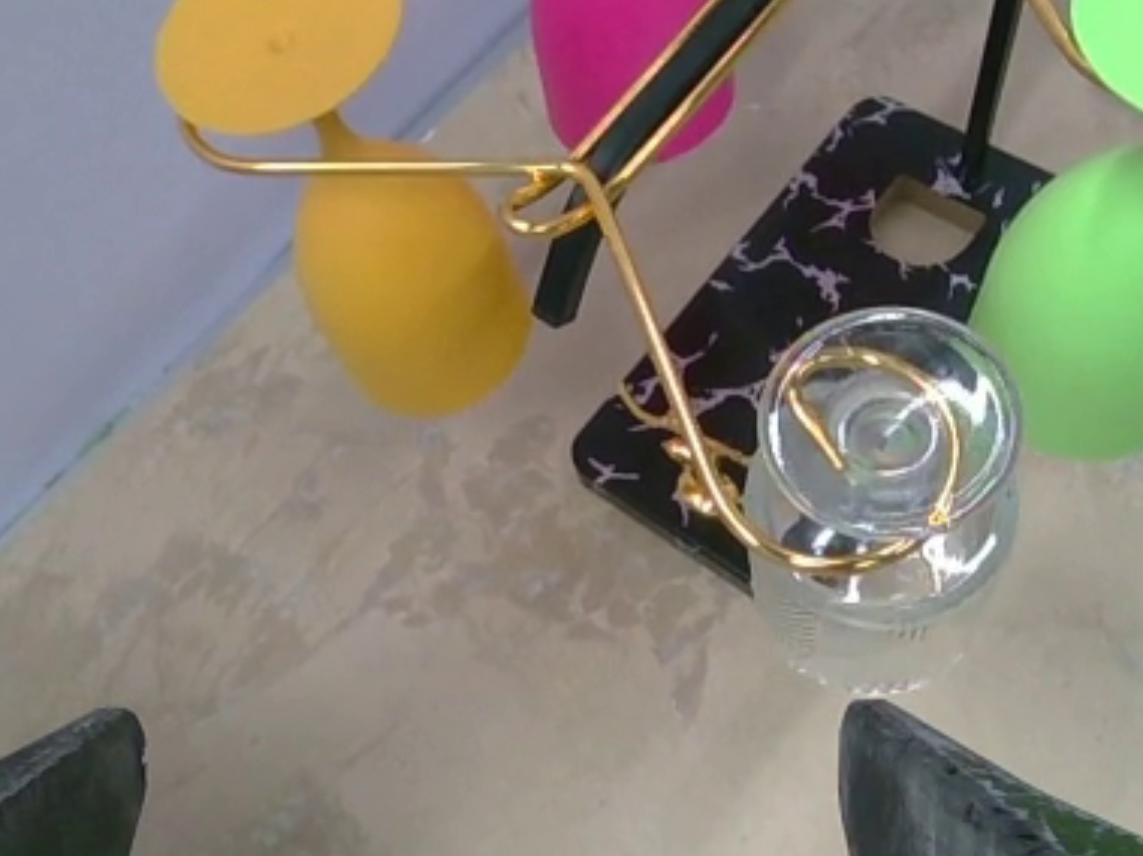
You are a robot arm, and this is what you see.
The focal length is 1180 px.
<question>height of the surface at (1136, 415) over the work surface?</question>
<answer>155 millimeters</answer>
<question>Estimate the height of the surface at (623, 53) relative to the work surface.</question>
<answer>179 millimeters</answer>
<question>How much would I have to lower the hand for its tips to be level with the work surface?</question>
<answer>378 millimeters</answer>
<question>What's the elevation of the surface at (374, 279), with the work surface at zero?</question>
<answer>196 millimeters</answer>
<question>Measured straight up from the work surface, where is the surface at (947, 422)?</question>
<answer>281 millimeters</answer>
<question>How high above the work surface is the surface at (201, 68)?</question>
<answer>282 millimeters</answer>
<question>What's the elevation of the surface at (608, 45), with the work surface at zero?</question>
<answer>182 millimeters</answer>
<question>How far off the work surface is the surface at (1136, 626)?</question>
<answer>0 millimeters</answer>
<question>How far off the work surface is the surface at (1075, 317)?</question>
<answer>193 millimeters</answer>
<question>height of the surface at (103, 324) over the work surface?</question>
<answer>40 millimeters</answer>
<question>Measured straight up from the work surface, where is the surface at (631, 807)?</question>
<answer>0 millimeters</answer>
